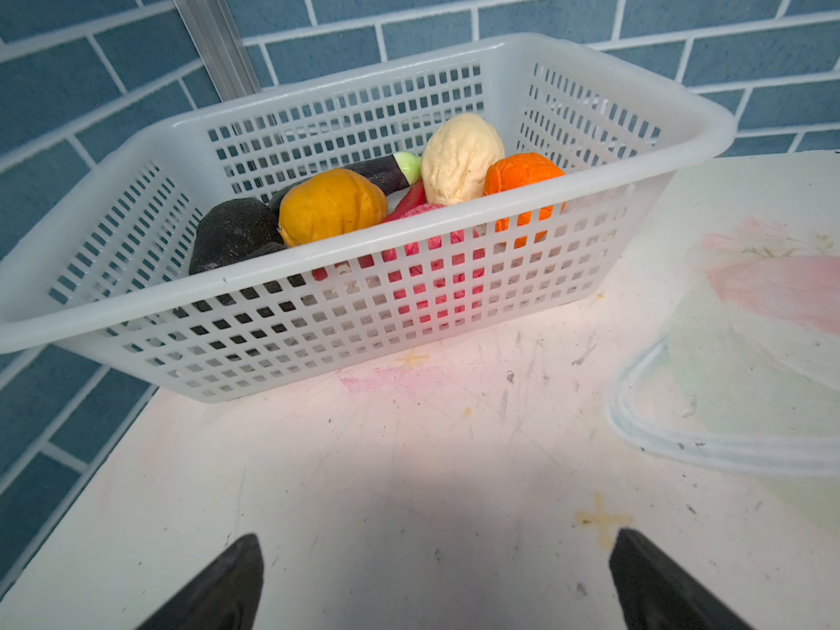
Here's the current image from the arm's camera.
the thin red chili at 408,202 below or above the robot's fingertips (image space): Above.
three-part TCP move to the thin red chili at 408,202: 2.1 cm left, 4.7 cm up, 27.2 cm forward.
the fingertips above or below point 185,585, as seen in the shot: Above.
